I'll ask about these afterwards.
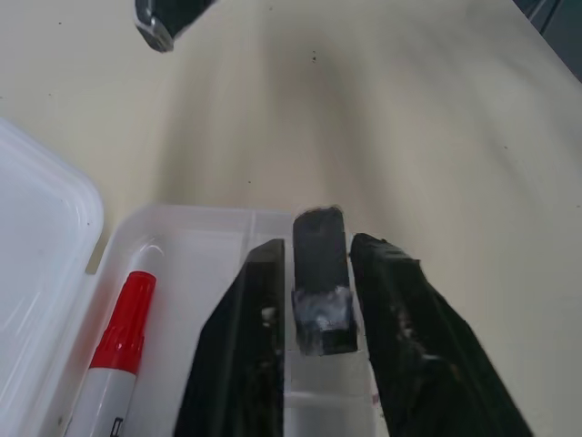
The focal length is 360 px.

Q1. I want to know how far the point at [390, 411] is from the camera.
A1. 2.7 inches

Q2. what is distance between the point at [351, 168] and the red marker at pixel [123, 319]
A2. 4.6 inches

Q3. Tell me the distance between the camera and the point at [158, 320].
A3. 4.9 inches

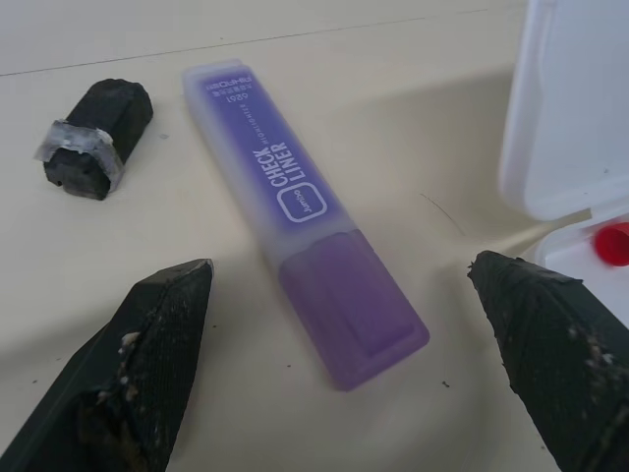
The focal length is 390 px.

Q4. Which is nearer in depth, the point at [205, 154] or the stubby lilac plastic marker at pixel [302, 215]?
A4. the stubby lilac plastic marker at pixel [302, 215]

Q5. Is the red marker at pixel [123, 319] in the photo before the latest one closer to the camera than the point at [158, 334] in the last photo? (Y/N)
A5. N

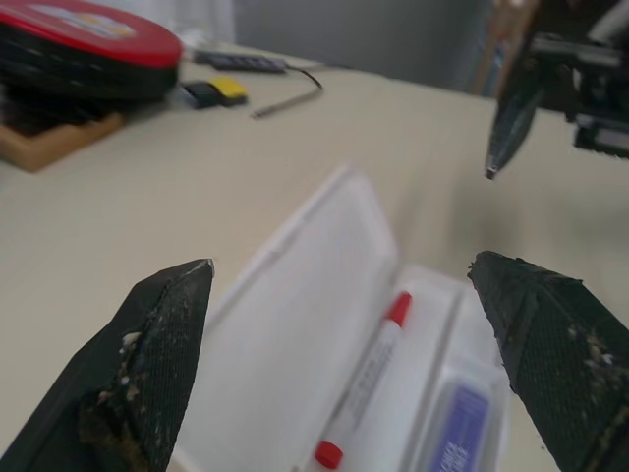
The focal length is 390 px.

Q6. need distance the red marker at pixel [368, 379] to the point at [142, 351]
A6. 7.5 inches

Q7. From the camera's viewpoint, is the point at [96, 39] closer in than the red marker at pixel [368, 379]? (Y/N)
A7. N

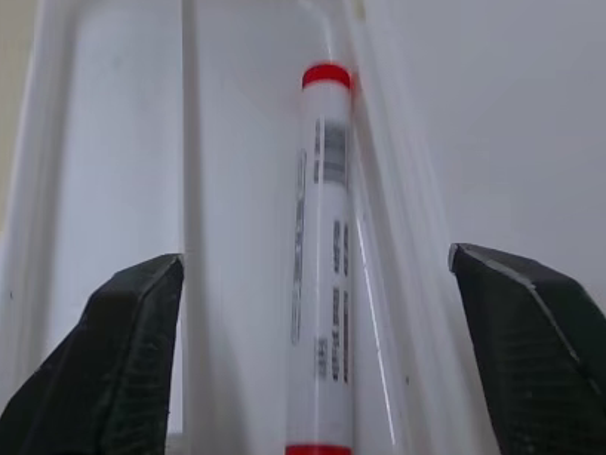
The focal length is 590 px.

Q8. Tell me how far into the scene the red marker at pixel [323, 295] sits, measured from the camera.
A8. 5.5 inches

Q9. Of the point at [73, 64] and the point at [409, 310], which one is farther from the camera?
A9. the point at [73, 64]

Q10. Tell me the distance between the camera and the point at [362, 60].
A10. 6.6 inches

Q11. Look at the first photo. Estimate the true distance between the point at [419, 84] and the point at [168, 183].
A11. 6.2 inches

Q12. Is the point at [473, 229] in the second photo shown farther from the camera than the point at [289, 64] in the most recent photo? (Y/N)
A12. N

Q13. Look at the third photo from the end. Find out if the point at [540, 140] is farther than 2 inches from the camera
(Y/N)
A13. Y

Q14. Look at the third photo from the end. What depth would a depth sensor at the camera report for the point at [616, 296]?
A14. 4.7 inches

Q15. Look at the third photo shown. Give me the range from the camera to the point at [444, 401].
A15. 8.9 inches

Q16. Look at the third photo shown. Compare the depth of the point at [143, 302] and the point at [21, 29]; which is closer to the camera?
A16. the point at [143, 302]

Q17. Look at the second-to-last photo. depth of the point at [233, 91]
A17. 21.4 inches

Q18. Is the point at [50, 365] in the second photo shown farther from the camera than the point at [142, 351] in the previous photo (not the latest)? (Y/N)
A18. Y

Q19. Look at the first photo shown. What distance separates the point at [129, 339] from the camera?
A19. 4.6 inches

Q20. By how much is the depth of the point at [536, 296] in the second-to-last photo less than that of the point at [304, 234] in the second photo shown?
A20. 1.1 inches

